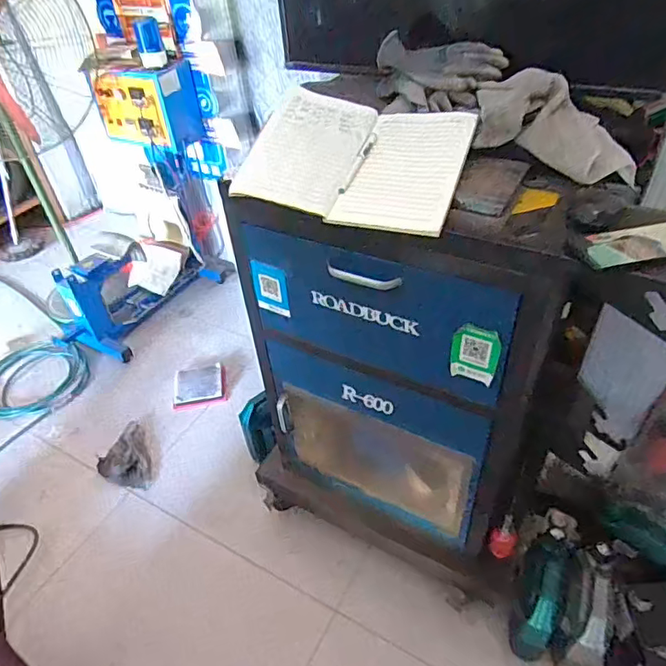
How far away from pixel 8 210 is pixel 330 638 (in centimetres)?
235.0

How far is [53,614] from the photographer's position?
4.831ft

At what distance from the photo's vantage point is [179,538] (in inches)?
65.35

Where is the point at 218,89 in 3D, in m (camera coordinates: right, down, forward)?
(-0.409, -0.869, 1.842)

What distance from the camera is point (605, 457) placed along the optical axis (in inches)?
51.52

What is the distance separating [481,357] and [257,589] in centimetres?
107.9

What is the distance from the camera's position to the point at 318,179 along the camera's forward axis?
81.8 cm

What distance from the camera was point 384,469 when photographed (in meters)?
1.344

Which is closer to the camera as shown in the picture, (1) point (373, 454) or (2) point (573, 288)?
(2) point (573, 288)

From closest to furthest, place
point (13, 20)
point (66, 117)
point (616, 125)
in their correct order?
1. point (616, 125)
2. point (13, 20)
3. point (66, 117)

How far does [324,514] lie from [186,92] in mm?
1535

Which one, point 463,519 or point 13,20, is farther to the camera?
point 13,20

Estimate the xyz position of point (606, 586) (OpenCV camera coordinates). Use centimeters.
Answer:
(63.2, 58.5, 119.0)

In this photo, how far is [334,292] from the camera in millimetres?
937

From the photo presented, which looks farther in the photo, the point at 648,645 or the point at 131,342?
the point at 131,342

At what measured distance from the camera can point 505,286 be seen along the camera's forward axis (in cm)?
75.6

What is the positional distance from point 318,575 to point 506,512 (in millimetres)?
589

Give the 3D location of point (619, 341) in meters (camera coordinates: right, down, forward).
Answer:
(0.632, 0.019, 1.140)

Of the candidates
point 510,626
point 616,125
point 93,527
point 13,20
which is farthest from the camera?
point 13,20

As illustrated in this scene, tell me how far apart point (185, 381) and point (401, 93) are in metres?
1.501

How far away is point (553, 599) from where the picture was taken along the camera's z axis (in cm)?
120.5

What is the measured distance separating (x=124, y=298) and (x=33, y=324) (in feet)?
1.578

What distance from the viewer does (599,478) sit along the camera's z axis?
1.321 m
